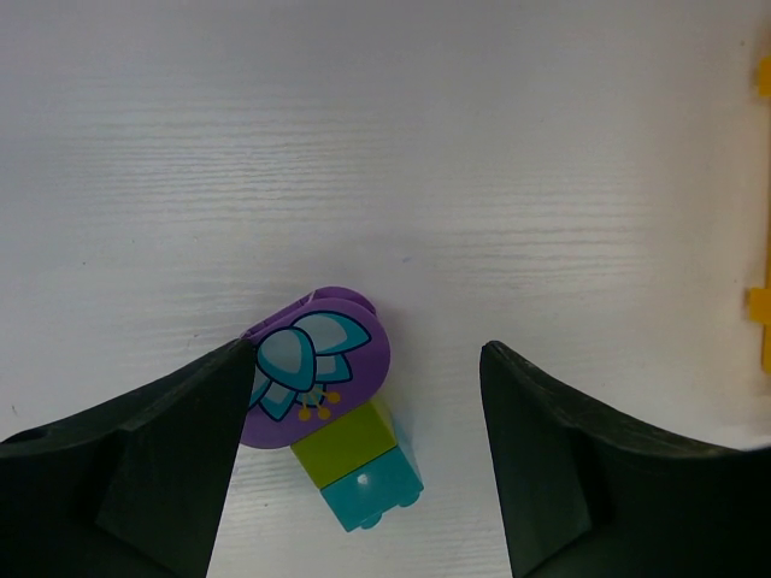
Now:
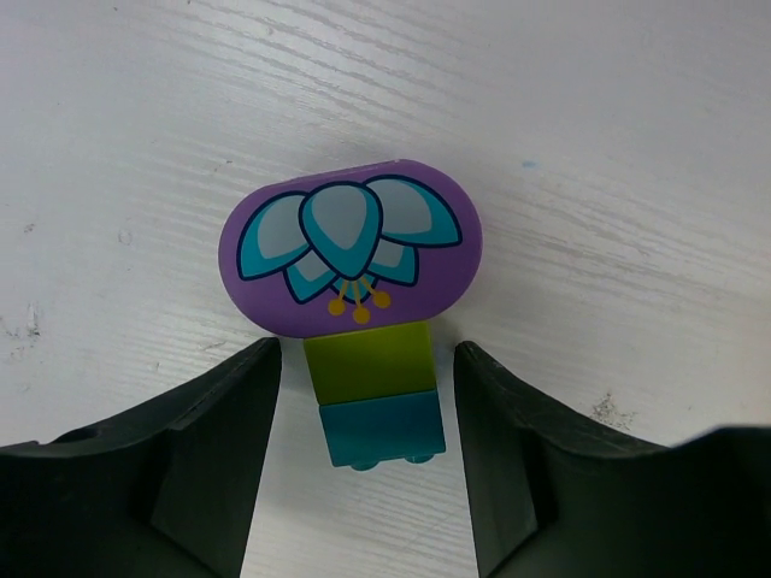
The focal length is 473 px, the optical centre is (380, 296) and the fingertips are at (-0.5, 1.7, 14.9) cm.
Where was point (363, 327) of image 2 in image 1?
[328, 421]
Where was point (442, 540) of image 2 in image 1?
[467, 564]
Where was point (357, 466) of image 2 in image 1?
[365, 525]
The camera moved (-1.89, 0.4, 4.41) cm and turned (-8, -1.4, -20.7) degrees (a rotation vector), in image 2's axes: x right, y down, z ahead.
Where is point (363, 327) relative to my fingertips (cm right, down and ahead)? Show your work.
In image 1: (328, 421)
Lens distortion: small
With the camera's turn undone = (328, 421) rotated by (8, 1.4, 20.7) degrees = (312, 330)
Parallax in x = 312 - 363 = -51 px
Pixels from centre = 312 - 380 = -68 px
Depth = (focal length * move right - pixels from centre * move ahead) / parallax = (473 * (-1.89) - (-68) * 4.41) / (-51) = (-893.97 - (-299.88)) / (-51) = -594.09 / (-51) = 11.6 cm
Right of the camera = (x - centre x) * depth / focal length = (363 - 380) * 11.6 / 473 = -0.4 cm
Down from the camera = (y - centre y) * depth / focal length = (327 - 296) * 11.6 / 473 = 0.8 cm
From the fingertips = (right, down, depth) - fingertips = (-0.4, 0.8, 11.6) - (-0.5, 1.7, 14.9) = (0.1, -0.9, -3.3) cm
Between the fingers? no
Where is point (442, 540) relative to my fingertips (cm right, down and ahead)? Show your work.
In image 1: (467, 564)
Lens distortion: small
With the camera's turn undone = (467, 564) rotated by (8, 1.4, 20.7) degrees = (390, 498)
Parallax in x = 390 - 442 = -52 px
Pixels from centre = 390 - 380 = 10 px
Depth = (focal length * move right - pixels from centre * move ahead) / parallax = (473 * (-1.89) - 10 * 4.41) / (-52) = (-893.97 - 44.1) / (-52) = -938.07 / (-52) = 18.0 cm
Right of the camera = (x - centre x) * depth / focal length = (442 - 380) * 18.0 / 473 = 2.4 cm
Down from the camera = (y - centre y) * depth / focal length = (540 - 296) * 18.0 / 473 = 9.3 cm
From the fingertips = (right, down, depth) - fingertips = (2.4, 9.3, 18.0) - (-0.5, 1.7, 14.9) = (2.9, 7.6, 3.1) cm
Between the fingers? no
